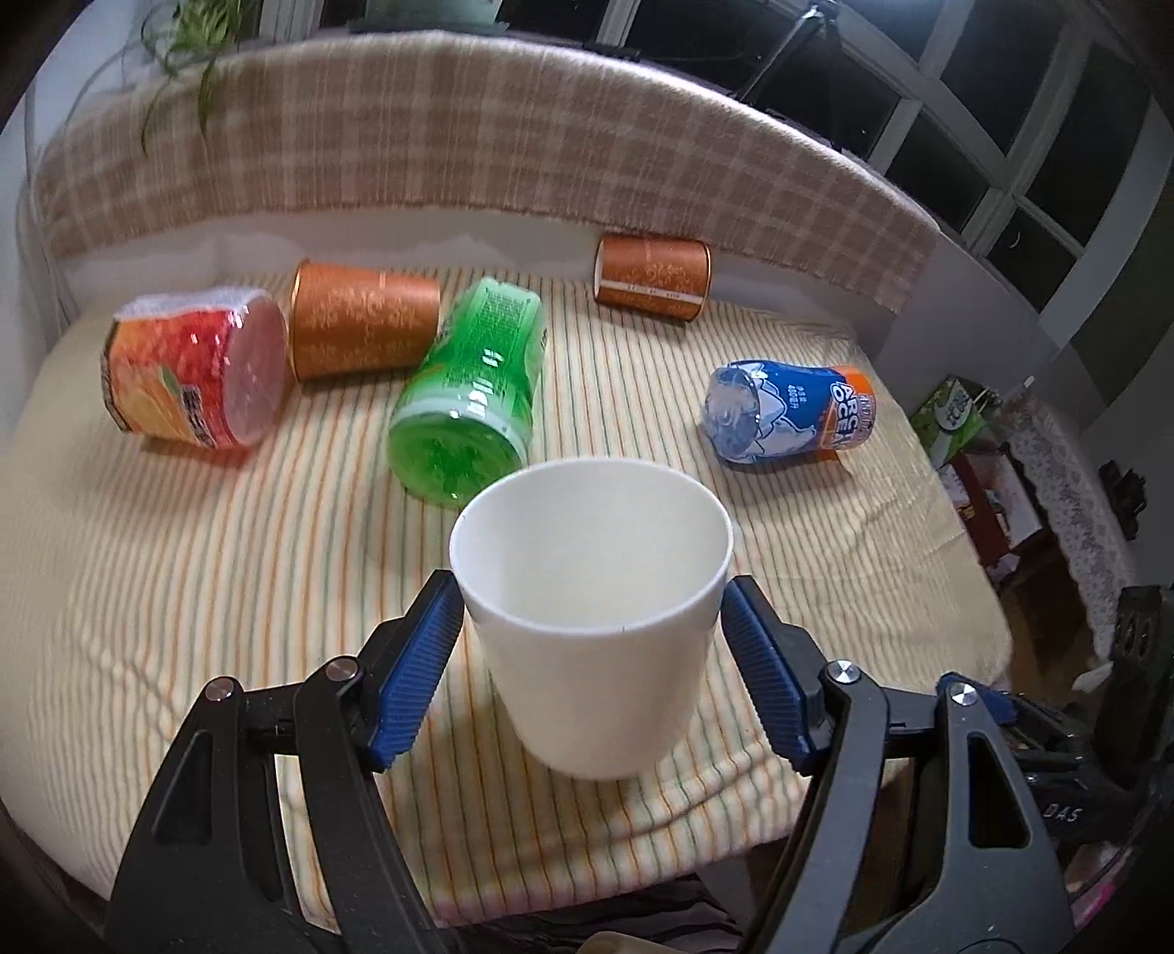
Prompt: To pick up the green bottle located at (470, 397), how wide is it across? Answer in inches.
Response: 2 in

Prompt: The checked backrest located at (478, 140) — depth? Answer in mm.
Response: 249 mm

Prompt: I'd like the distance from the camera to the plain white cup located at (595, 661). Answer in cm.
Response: 9 cm

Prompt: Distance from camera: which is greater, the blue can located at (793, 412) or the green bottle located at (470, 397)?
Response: The blue can

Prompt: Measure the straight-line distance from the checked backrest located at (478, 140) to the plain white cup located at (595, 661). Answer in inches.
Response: 13 in

